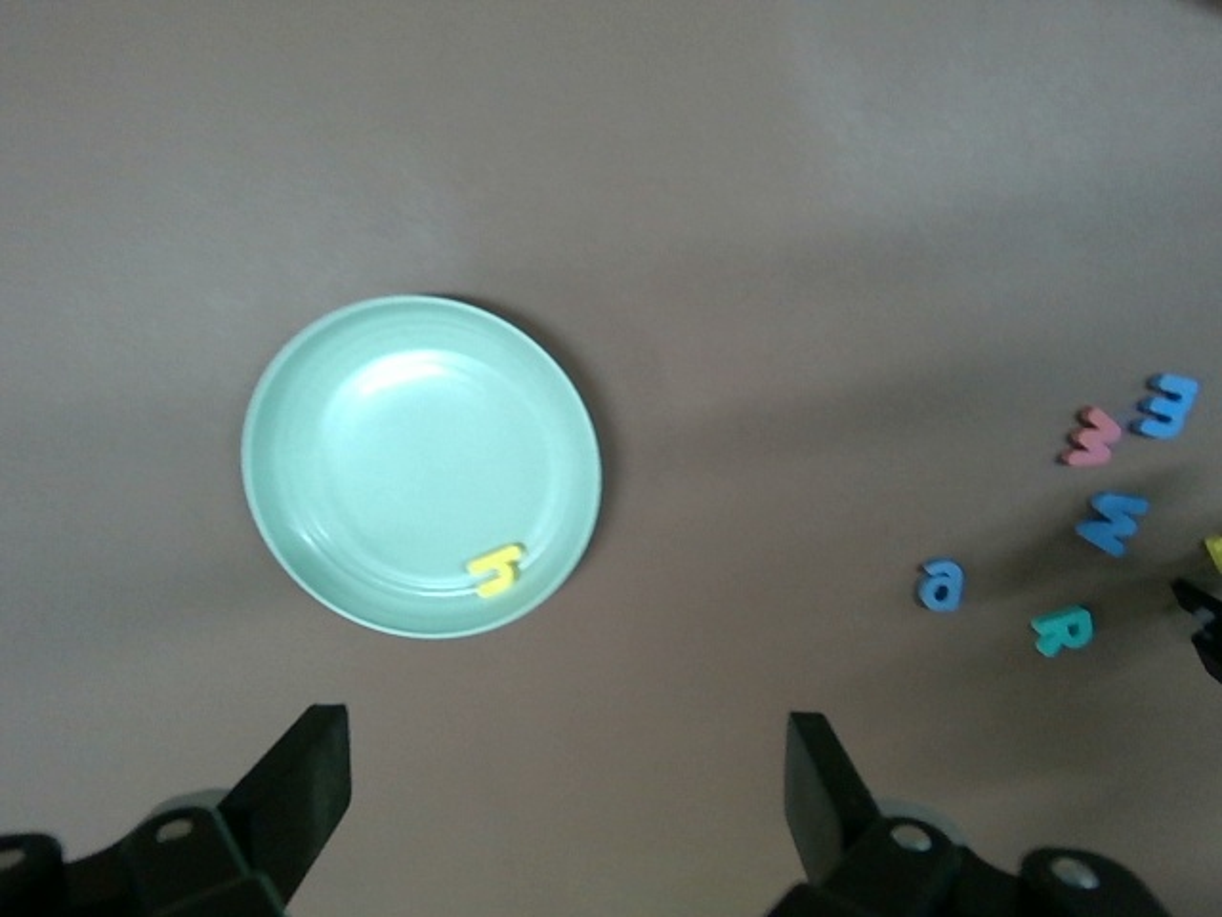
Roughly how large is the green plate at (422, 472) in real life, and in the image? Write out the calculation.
True size ≈ 19.9 cm
Opposite edges: (243, 467), (600, 467)
Size in pixels = 600 − 243 = 357 px
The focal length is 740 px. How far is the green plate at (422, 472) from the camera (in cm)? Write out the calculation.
Depth = focal length × true size / size in pixels = 740 × 19.9 / 357 = 41.2 cm
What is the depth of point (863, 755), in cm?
50.3
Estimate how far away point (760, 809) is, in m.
0.512
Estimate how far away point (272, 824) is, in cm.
11.6
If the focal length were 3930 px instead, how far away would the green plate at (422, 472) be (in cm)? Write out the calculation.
Depth = focal length × true size / size in pixels = 3930 × 19.9 / 357 = 219.1 cm
